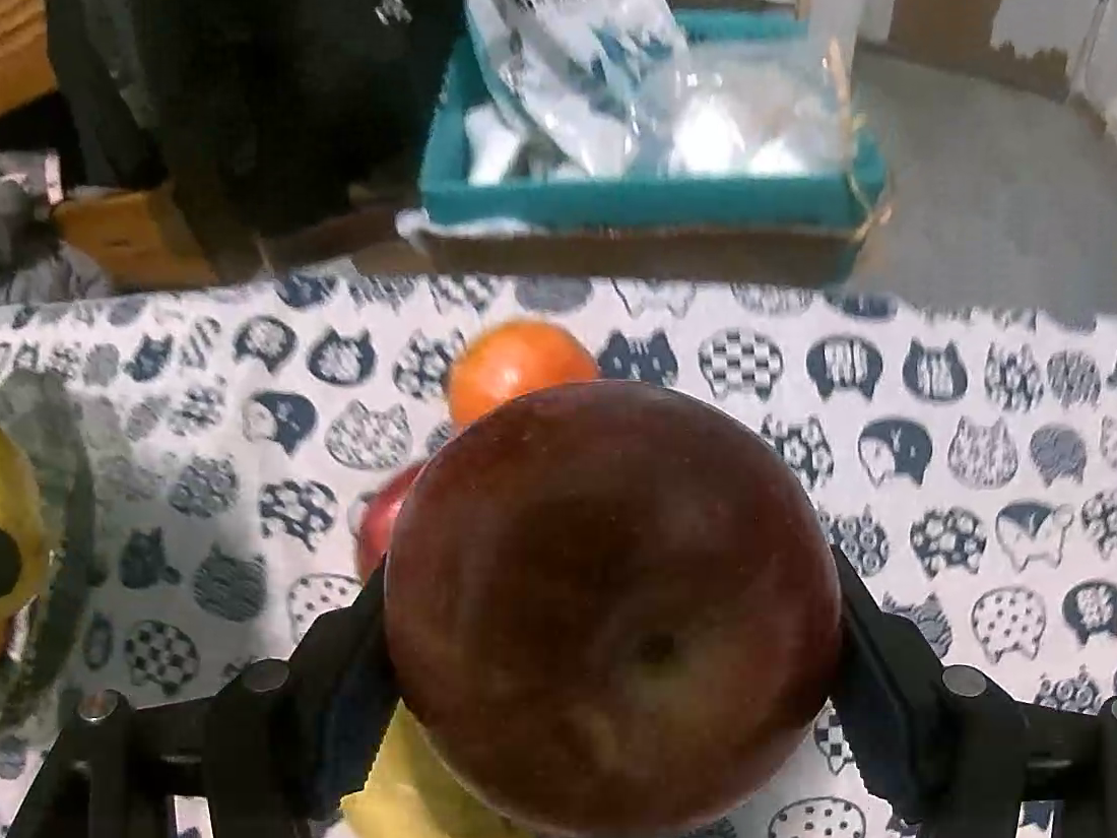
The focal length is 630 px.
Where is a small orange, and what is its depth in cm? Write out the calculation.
Location: (519, 358)
Edge pixels: (448, 387), (577, 341)
Apparent size = √((577 - 448)² + (387 - 341)²) = 137 px
Actual size ≈ 5.6 cm
Distance from the camera = focal length · actual size / apparent size = 630 · 5.6 / 137 = 25.8 cm
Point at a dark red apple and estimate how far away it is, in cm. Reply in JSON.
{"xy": [615, 578], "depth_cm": 7.9}
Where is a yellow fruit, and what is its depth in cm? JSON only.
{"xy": [412, 817], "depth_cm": 15.1}
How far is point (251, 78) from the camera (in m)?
0.466
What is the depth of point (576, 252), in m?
0.467
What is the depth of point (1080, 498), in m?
0.260
